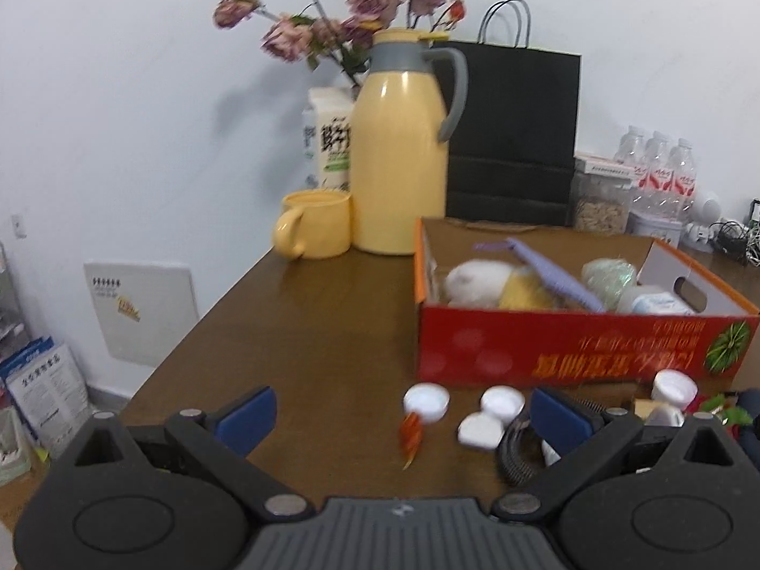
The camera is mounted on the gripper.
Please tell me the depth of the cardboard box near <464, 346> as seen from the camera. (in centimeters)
26.9 centimeters
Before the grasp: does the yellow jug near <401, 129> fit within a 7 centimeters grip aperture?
No
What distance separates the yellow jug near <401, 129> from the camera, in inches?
18.7 inches
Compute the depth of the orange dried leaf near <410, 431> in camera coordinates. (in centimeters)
23.5 centimeters
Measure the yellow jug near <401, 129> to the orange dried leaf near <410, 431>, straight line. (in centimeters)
37.7 centimeters
